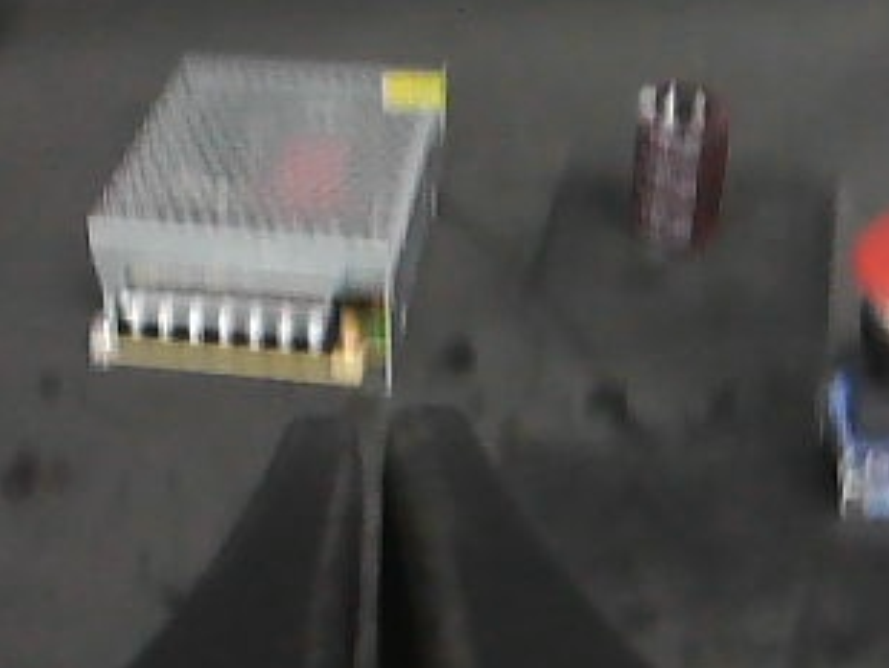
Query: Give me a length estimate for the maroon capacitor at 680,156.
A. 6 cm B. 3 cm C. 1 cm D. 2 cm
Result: A. 6 cm
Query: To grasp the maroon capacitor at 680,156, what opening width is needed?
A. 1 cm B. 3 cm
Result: B. 3 cm
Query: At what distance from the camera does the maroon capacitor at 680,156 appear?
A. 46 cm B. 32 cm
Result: A. 46 cm
